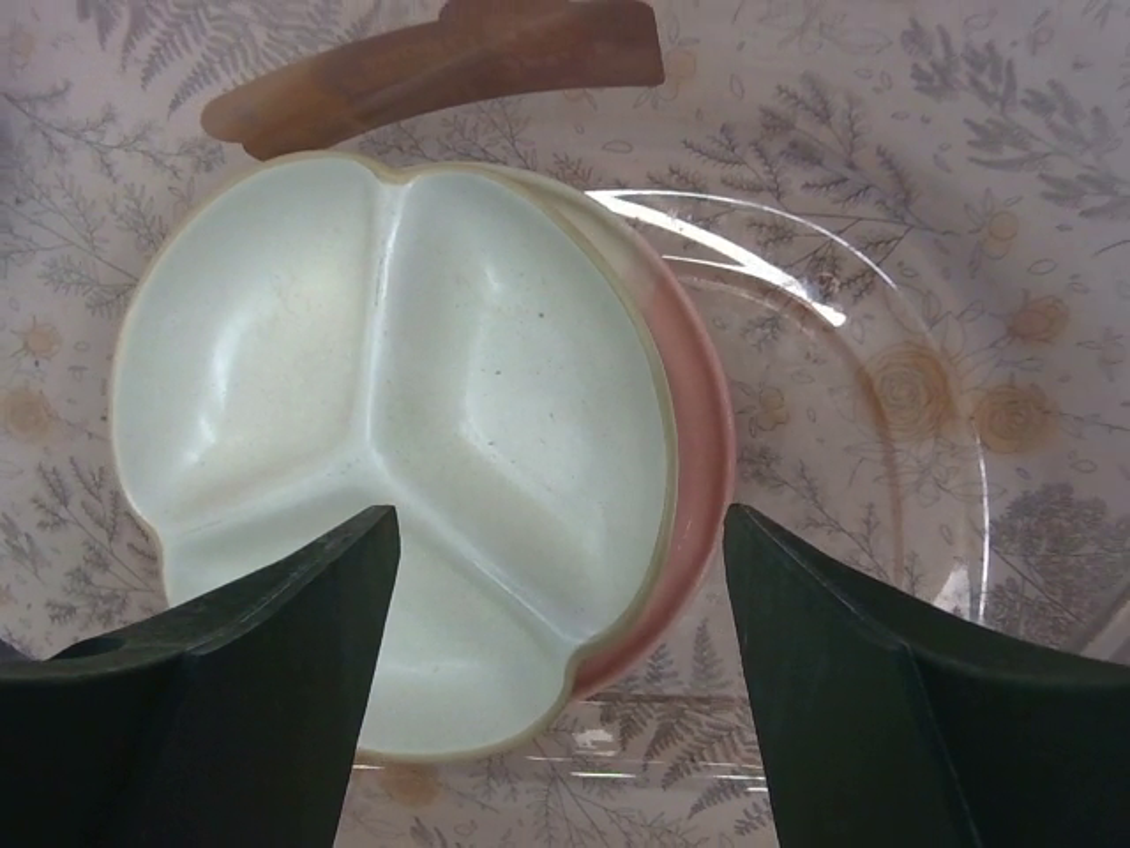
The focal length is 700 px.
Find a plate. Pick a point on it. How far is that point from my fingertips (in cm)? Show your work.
Where the fingertips would meet: at (559, 521), depth ≈ 14.9 cm
Plate: at (389, 442), depth ≈ 23.8 cm
Forward = object depth − fingertip depth = 23.8 − 14.9 = 8.9 cm
Right of the fingertips ≈ -5.9 cm
Down from the fingertips ≈ -1.5 cm
Total distance = √(forward² + right² + down²) = √(8.9² + (-5.9)² + (-1.5)²) = 10.8 cm
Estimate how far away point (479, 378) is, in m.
0.244
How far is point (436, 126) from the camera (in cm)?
28.6
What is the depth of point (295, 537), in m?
0.255
